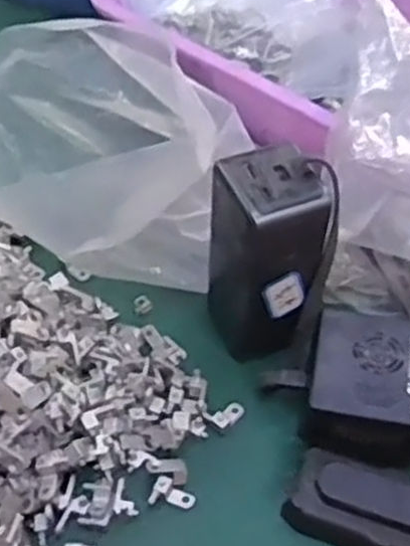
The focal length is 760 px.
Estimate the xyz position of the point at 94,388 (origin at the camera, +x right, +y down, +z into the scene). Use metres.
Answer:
(-0.066, 0.069, 0.454)

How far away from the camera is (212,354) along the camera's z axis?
0.493m

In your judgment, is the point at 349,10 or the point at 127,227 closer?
the point at 127,227

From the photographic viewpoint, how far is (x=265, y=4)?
0.642 m

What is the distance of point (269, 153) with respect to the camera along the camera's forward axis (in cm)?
42.3

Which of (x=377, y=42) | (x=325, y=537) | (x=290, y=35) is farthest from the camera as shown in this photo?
(x=290, y=35)

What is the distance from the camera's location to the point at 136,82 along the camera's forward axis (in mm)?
510

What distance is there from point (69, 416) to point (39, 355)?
0.041m

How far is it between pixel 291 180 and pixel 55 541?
0.232 metres

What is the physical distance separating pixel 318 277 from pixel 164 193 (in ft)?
0.368

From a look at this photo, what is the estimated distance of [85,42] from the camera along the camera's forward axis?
50.0 centimetres

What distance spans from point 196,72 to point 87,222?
154mm

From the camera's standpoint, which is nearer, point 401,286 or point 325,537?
point 325,537

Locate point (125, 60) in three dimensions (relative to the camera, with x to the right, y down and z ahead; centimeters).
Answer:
(-5.0, -13.2, 50.0)

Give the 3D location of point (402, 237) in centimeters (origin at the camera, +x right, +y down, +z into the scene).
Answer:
(11.8, -2.1, 45.9)

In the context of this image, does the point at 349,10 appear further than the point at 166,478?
Yes

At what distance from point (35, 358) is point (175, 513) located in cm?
12.0

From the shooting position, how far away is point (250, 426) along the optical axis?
0.456 metres

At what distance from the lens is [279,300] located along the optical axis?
0.448 m

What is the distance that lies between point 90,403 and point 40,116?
19.1 cm

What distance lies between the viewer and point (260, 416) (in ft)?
1.511

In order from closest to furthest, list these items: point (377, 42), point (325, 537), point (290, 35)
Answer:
point (325, 537), point (377, 42), point (290, 35)

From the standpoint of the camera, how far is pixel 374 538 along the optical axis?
39.6 centimetres
